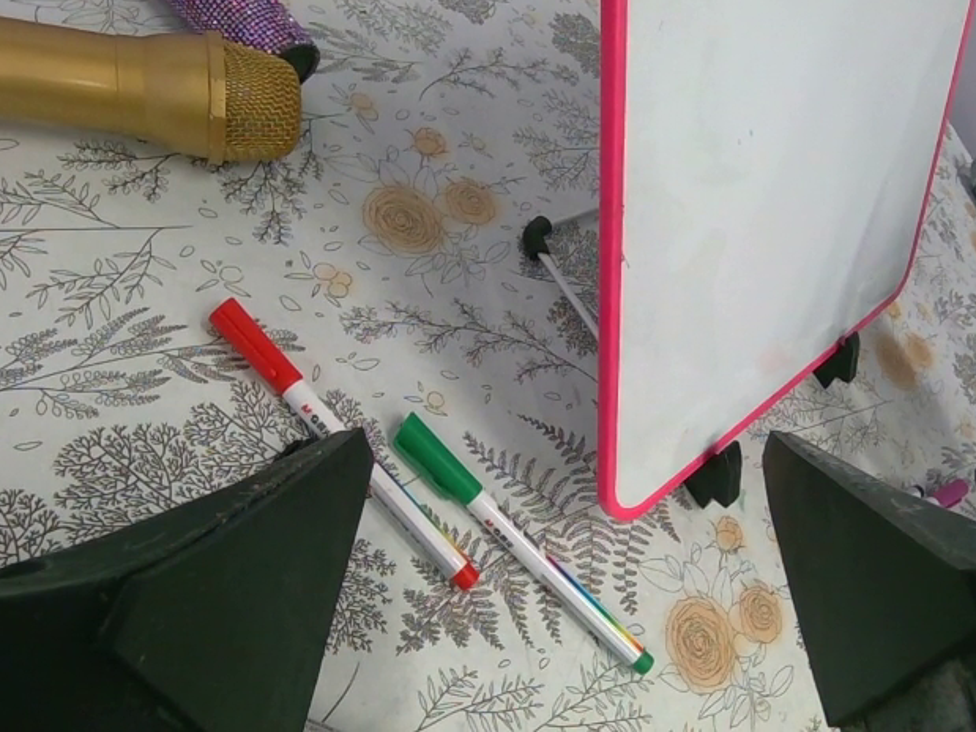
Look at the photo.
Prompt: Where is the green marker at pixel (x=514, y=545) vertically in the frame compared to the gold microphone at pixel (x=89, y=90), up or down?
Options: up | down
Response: down

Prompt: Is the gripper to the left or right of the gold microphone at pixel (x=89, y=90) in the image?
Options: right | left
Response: right

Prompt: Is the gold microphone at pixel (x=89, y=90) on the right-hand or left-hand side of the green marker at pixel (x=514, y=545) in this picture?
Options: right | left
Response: left

